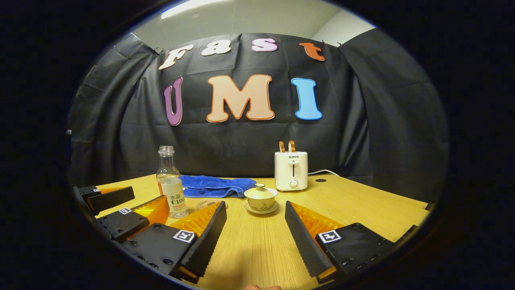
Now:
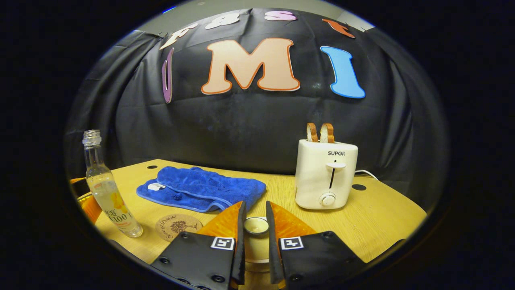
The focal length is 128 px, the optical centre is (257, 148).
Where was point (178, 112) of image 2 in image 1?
[184, 133]
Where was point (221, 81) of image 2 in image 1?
[220, 112]
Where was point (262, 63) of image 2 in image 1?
[249, 99]
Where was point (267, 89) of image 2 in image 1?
[252, 119]
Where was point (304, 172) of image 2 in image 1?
[278, 169]
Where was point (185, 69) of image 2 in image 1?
[189, 97]
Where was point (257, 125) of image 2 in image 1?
[246, 143]
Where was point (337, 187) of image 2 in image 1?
[297, 176]
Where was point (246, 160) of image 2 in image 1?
[239, 168]
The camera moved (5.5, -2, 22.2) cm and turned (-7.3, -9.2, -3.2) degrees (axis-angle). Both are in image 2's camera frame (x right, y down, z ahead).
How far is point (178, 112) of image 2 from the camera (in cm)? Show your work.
Same point in image 1: (184, 133)
Lens distortion: too large to triangulate
Depth by eye ≈ 48.3 cm
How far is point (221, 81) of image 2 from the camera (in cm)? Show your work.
Same point in image 1: (220, 112)
Lens distortion: too large to triangulate
Depth by eye ≈ 41.5 cm
